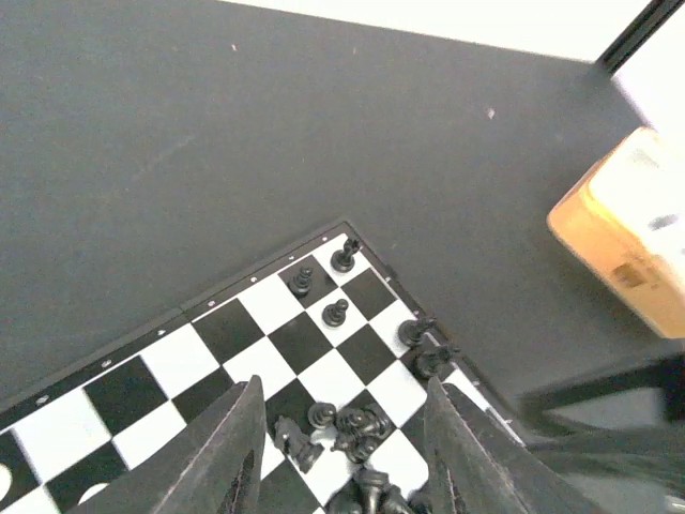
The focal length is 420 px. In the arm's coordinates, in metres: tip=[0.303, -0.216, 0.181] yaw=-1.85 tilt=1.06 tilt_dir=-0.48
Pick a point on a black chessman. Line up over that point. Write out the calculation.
Black chessman: at (344, 257)
Spot straight below the gripper: (246, 478)
Offset right in the picture ≈ 0.045 m
Offset up in the picture ≈ 0.138 m
Picture right, in the arm's axes = (cos(yaw), sin(yaw)) = (cos(-1.85), sin(-1.85)) = (-0.276, -0.961)
Picture up, in the arm's axes = (-sin(yaw), cos(yaw)) = (0.961, -0.276)
Move = offset right × picture right + offset up × picture up = 0.045 × (-0.276, -0.961) + 0.138 × (0.961, -0.276) = (0.120, -0.081) m
New position = tip + move = (0.303, -0.216) + (0.120, -0.081) = (0.423, -0.297) m
Length of the move = √(0.120² + (-0.081)²) = 0.145 m
Already lined up (within 0.02 m)? 0.145 ≥ 0.02, so no
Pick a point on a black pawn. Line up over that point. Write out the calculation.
Black pawn: at (334, 313)
Spot straight below the gripper: (246, 478)
Offset right in the picture ≈ 0.040 m
Offset up in the picture ≈ 0.096 m
Picture right, in the arm's axes = (cos(yaw), sin(yaw)) = (cos(-1.85), sin(-1.85)) = (-0.276, -0.961)
Picture up, in the arm's axes = (-sin(yaw), cos(yaw)) = (0.961, -0.276)
Move = offset right × picture right + offset up × picture up = 0.040 × (-0.276, -0.961) + 0.096 × (0.961, -0.276) = (0.081, -0.065) m
New position = tip + move = (0.303, -0.216) + (0.081, -0.065) = (0.384, -0.281) m
Length of the move = √(0.081² + (-0.065)²) = 0.104 m
Already lined up (within 0.02 m)? 0.104 ≥ 0.02, so no
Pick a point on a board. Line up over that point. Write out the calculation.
Board: at (81, 431)
Spot straight below the gripper: (246, 478)
Offset right in the picture ≈ -0.085 m
Offset up in the picture ≈ 0.015 m
Picture right, in the arm's axes = (cos(yaw), sin(yaw)) = (cos(-1.85), sin(-1.85)) = (-0.276, -0.961)
Picture up, in the arm's axes = (-sin(yaw), cos(yaw)) = (0.961, -0.276)
Move = offset right × picture right + offset up × picture up = -0.085 × (-0.276, -0.961) + 0.015 × (0.961, -0.276) = (0.038, 0.078) m
New position = tip + move = (0.303, -0.216) + (0.038, 0.078) = (0.341, -0.138) m
Length of the move = √(0.038² + 0.078²) = 0.087 m
Already lined up (within 0.02 m)? 0.087 ≥ 0.02, so no
